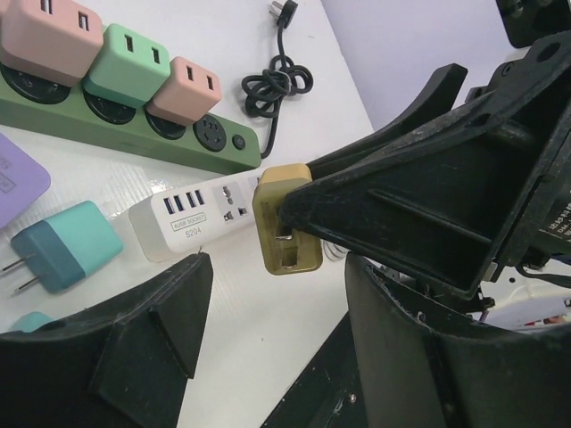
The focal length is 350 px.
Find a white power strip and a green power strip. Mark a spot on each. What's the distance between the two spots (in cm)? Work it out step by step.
White power strip: at (181, 218), depth ≈ 26.8 cm
Green power strip: at (233, 153), depth ≈ 33.8 cm
Gap across the image ≈ 6.9 cm
Depth gap = 33.8 - 26.8 = 7.0 cm
Straight-line distance = √(gap across the image² + depth gap²) = √(6.9² + 7.0²) = 9.8 cm
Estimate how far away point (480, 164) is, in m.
0.130
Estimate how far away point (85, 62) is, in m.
0.209
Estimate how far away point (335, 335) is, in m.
0.431
